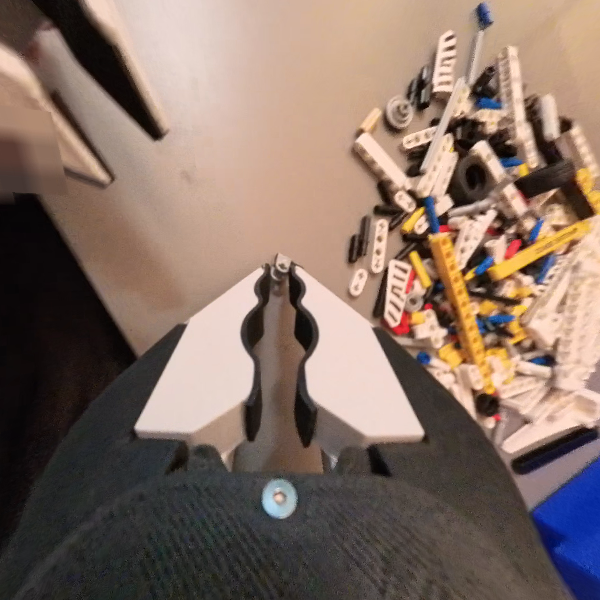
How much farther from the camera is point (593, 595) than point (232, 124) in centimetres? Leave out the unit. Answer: 3.4
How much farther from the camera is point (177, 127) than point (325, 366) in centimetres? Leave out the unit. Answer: 6.1
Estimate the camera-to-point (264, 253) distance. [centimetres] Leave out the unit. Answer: 15.9
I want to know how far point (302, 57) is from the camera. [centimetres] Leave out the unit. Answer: 16.4
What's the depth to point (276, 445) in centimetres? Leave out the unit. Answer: 16.3
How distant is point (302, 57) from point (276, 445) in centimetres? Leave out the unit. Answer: 21.8
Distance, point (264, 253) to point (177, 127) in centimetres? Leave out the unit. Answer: 7.6
